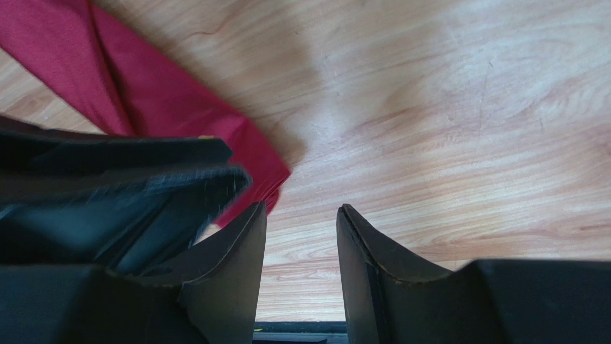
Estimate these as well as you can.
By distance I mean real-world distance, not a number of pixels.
Euclidean distance the spot at (460, 256) to the spot at (302, 150) = 13 cm.
the spot at (10, 230) depth from viewpoint = 10 cm.
the spot at (10, 230)–the spot at (546, 141) distance = 23 cm.
